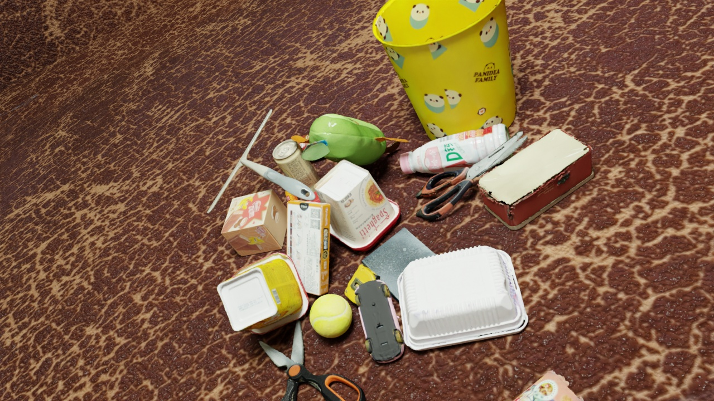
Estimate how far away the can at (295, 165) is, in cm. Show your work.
Edges: (280, 142), (311, 186)
True size ≈ 10.8 cm
Apparent size = √((311 - 280)² + (186 - 142)²) = 54 px
Focal length ≈ 510 px
Depth = focal length × true size / apparent size = 510 × 10.8 / 54 = 102.0 cm
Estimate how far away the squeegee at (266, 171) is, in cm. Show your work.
Edges: (212, 201), (319, 200)
True size ≈ 19.7 cm
Apparent size = √((319 - 212)² + (201 - 200)²) = 107 px
Depth = focal length × true size / apparent size = 510 × 19.7 / 107 = 93.9 cm
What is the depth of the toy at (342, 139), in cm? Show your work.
Edges: (291, 137), (398, 146)
True size ≈ 20.0 cm
Apparent size = √((398 - 291)² + (146 - 137)²) = 107 px
Depth = focal length × true size / apparent size = 510 × 20.0 / 107 = 95.3 cm
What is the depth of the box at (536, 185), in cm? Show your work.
Edges: (489, 212), (585, 144)
True size ≈ 18.7 cm
Apparent size = √((585 - 489)² + (212 - 144)²) = 118 px
Depth = focal length × true size / apparent size = 510 × 18.7 / 118 = 80.8 cm
